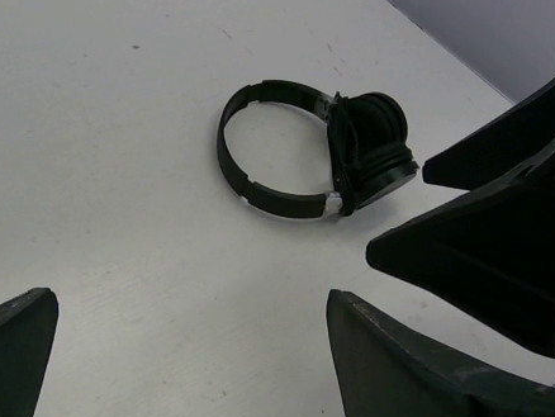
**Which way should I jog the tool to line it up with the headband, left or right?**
Pretty sure it's right.

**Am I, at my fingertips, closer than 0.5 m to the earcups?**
Yes.

